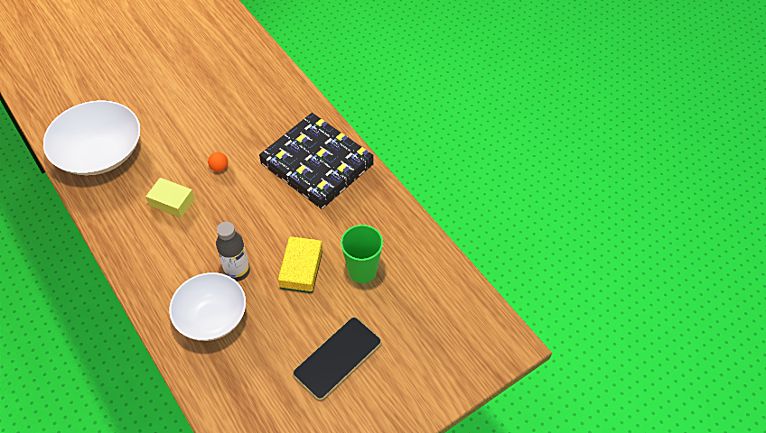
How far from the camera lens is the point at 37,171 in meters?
2.611

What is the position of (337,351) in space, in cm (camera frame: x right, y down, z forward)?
(-7.9, 23.5, 135.5)

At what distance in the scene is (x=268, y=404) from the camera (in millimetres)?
1308

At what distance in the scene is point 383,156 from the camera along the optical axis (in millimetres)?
2660

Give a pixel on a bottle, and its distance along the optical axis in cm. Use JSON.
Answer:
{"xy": [232, 252], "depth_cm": 136.3}

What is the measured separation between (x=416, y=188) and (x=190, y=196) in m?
1.166

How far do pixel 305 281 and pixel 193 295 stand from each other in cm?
20.4

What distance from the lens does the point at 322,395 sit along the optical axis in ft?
4.296

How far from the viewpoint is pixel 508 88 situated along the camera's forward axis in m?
2.845

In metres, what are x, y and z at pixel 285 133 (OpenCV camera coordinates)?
(-0.205, -0.177, 1.649)

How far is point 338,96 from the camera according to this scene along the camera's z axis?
2818 millimetres

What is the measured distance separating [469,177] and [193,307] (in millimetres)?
1394

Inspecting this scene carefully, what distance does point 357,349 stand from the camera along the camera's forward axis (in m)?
1.358

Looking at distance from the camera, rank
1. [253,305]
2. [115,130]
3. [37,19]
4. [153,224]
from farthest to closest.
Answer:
[37,19] > [115,130] > [153,224] > [253,305]

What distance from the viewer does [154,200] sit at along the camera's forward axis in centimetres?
151.3

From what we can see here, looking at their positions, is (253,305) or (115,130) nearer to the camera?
(253,305)

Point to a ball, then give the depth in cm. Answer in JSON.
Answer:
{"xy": [218, 161], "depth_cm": 155.8}

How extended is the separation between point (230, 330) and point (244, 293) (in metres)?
0.073

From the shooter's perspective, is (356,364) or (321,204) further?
(321,204)
